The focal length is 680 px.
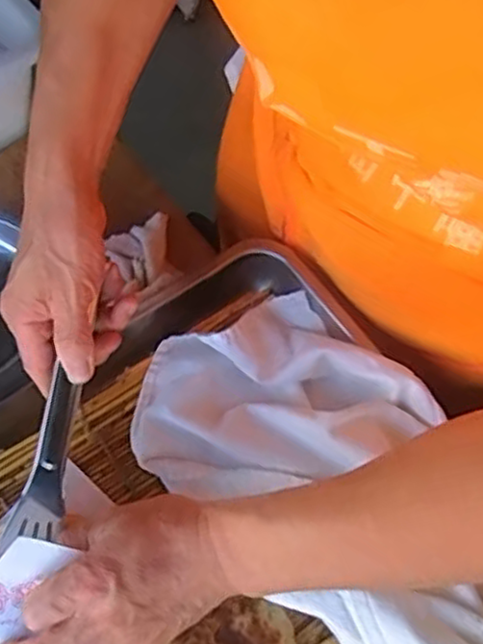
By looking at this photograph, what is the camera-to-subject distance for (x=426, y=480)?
34.0 centimetres

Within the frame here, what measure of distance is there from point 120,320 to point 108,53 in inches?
6.81

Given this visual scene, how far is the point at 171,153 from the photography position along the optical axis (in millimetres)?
698

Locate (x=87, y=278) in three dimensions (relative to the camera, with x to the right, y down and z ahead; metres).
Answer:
(-0.099, -0.028, 0.427)

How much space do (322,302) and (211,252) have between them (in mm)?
144

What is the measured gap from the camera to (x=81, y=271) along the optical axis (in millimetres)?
422

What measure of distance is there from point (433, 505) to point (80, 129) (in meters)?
0.295

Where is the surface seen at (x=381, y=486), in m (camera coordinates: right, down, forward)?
(0.070, 0.084, 0.355)

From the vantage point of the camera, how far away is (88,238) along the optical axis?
1.387 feet

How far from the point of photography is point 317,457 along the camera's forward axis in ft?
1.606

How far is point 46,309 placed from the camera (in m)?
0.434

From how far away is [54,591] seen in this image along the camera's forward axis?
390 mm

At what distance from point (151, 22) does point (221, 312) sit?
22.8cm

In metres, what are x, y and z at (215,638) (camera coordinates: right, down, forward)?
(-0.019, 0.211, 0.453)

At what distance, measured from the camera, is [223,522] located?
0.402m

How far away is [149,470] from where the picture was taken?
0.492 m

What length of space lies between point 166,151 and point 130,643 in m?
0.469
